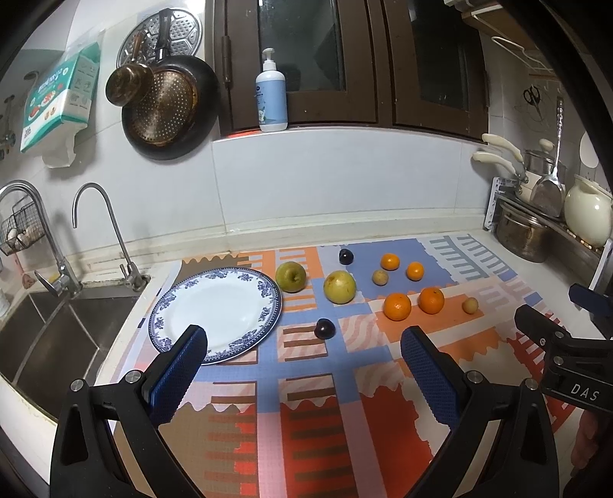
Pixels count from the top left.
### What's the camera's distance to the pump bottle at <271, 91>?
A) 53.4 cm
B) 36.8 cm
B) 36.8 cm

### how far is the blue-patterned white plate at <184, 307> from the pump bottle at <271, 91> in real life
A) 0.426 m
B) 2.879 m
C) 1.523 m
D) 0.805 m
A) 0.426 m

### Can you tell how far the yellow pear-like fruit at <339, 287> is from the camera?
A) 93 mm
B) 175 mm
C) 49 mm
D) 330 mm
D) 330 mm

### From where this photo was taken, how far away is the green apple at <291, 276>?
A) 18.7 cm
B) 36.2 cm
B) 36.2 cm

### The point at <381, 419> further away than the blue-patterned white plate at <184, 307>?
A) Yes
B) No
B) No

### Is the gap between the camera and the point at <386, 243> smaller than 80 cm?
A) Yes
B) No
A) Yes

